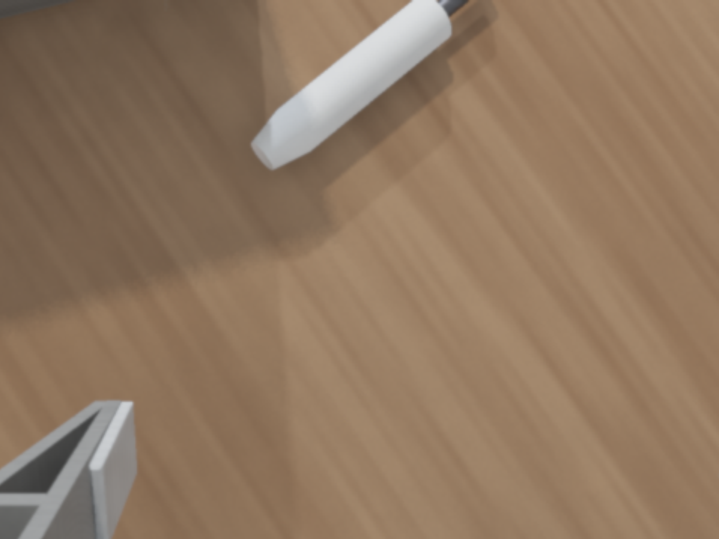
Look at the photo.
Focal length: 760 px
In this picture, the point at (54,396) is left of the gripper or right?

left

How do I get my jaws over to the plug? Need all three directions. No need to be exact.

left: 0.01 m, up: 0.05 m, forward: 0.04 m

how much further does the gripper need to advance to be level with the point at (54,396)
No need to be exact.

0.02 m

